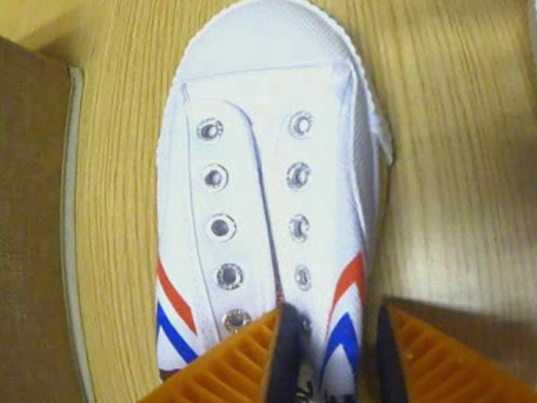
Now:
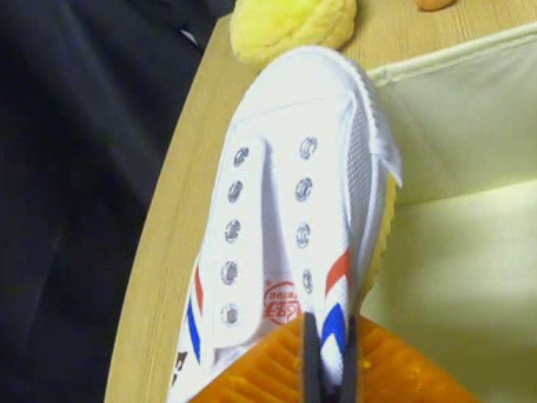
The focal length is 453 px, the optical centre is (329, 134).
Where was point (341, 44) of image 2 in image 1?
out of view
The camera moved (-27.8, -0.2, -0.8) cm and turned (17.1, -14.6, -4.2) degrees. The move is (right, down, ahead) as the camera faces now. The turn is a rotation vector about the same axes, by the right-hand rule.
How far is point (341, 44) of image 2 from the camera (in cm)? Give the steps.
Same point in image 1: out of view, so can't triangulate
Estimated depth ≈ 51.9 cm
